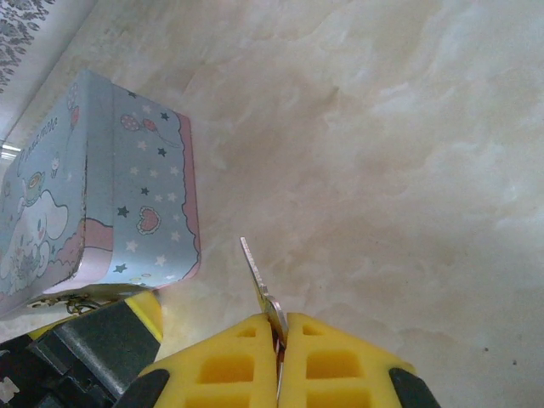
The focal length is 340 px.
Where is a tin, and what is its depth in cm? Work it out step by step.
Location: (127, 196)
Endpoints: (82, 71), (100, 283)
Apparent span = √((100 - 82)² + (283 - 71)²) = 213 px
Physical span ≈ 12.6 cm
Distance = focal length · physical span / apparent span = 340 · 12.6 / 213 = 20.1 cm
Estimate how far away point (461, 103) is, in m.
0.131
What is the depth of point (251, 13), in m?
0.227
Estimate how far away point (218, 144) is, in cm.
22.5
